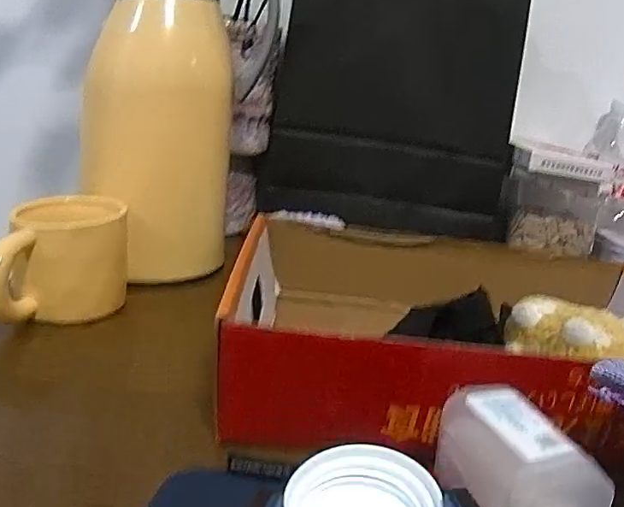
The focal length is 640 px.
[request] Which is the more distant of the red box seen at x=330, y=380 and the translucent container seen at x=522, y=465?
[reply] the red box
[request] What is the depth value of pixel x=388, y=192, in inches?
[reply] about 26.9 inches
[request] What's the depth of pixel x=55, y=289 in this frame, in inches?
[reply] about 17.4 inches
